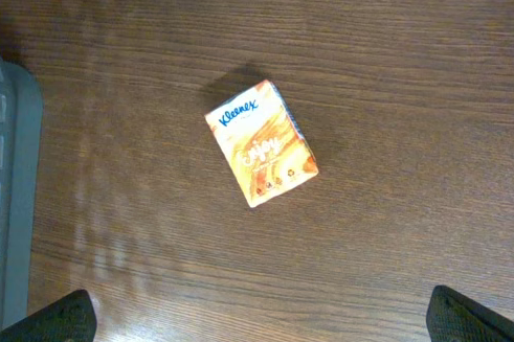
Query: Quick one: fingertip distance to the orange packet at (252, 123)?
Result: 15.8 cm
